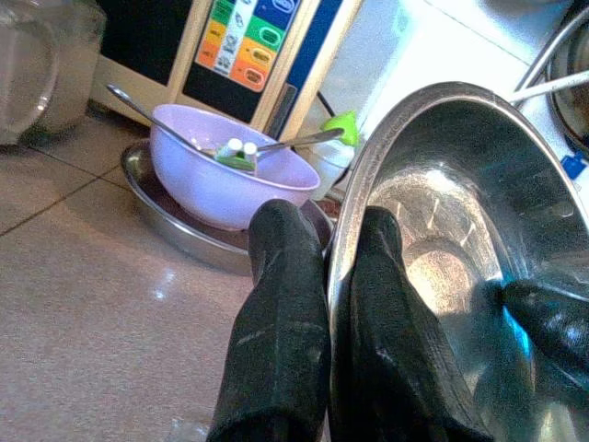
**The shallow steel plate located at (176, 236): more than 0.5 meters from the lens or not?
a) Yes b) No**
b

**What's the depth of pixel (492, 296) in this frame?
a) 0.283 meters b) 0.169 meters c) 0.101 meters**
b

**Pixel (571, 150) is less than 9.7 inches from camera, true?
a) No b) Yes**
a

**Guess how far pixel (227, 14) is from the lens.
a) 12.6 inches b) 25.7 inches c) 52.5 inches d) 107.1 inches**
a

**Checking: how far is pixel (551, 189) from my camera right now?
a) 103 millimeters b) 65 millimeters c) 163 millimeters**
c

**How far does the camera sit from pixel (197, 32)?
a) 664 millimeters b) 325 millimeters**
b

